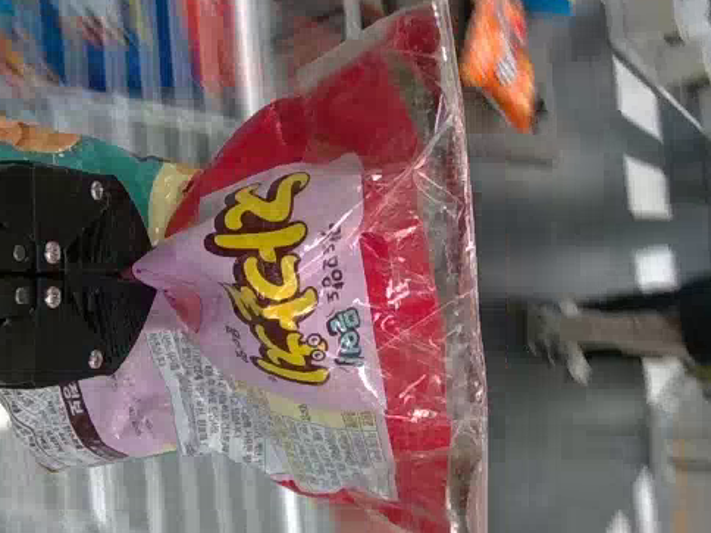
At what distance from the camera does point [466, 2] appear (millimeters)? Approximately 1129 millimeters.
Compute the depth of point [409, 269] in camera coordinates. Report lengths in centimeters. Approximately 15.0 centimeters.
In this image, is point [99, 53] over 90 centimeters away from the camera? nope
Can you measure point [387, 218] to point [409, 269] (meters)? About 0.015 meters.
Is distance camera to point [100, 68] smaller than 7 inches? nope
